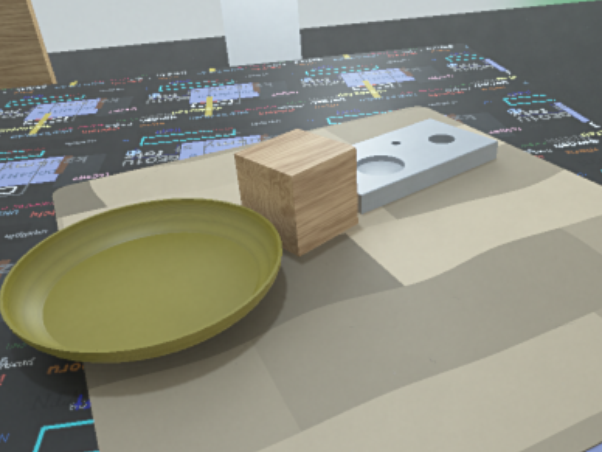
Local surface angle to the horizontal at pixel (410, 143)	0 deg
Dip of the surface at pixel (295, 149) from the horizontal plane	0 deg
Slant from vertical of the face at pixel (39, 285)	52 deg
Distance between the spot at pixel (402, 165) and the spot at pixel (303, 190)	11 centimeters
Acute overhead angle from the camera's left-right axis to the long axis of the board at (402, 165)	34 deg
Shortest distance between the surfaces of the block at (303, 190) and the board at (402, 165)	1 centimeter
